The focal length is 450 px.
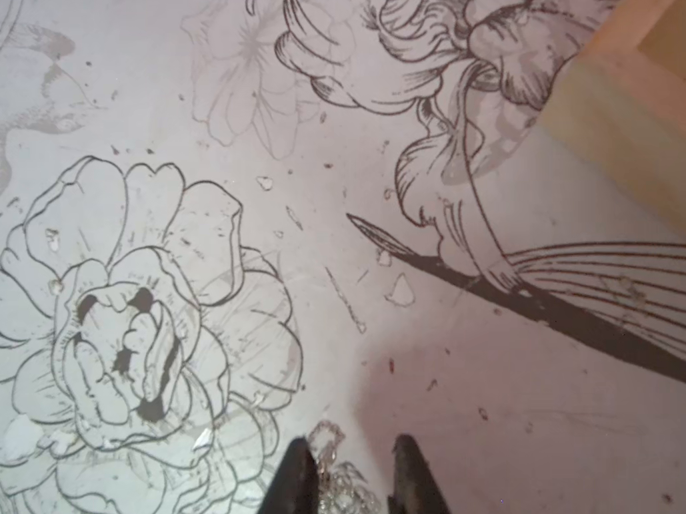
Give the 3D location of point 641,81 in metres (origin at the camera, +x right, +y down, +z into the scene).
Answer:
(0.053, -0.029, 0.077)

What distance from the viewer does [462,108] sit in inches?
4.67

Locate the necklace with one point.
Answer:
(349, 498)

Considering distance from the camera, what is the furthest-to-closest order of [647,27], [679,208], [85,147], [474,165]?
1. [85,147]
2. [474,165]
3. [679,208]
4. [647,27]

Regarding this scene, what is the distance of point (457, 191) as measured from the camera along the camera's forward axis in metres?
0.118

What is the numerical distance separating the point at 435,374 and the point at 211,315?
0.208 feet

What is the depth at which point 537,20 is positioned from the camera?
11.5 cm

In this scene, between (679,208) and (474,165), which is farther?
(474,165)

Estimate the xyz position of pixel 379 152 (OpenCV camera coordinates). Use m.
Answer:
(0.010, -0.028, 0.123)

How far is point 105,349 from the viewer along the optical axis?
137 mm

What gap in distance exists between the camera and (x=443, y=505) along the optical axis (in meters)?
0.079

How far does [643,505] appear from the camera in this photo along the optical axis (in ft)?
0.352

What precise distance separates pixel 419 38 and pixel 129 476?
14.1 centimetres

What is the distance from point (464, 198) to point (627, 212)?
0.129ft

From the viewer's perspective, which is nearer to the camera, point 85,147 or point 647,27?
point 647,27

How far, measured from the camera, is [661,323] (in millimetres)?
108

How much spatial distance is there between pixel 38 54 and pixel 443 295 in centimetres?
15.1

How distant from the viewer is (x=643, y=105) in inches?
3.03
